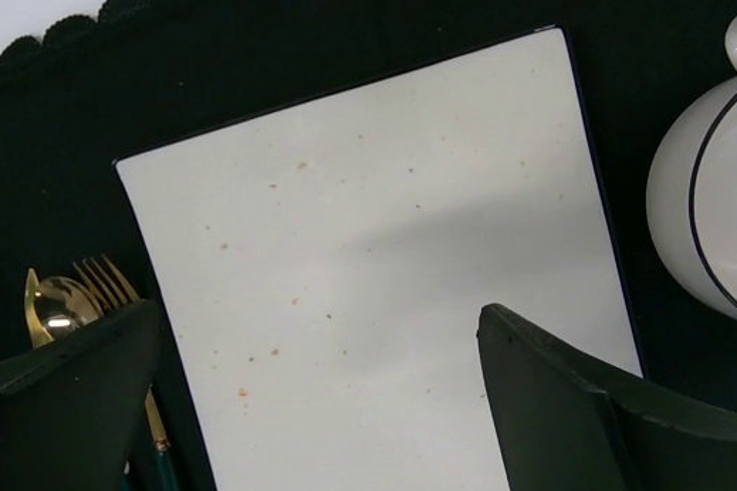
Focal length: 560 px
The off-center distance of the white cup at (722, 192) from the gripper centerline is 16.6 cm to the right.
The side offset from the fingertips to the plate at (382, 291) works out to 2.7 cm to the right.
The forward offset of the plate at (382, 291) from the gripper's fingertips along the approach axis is 7.3 cm.
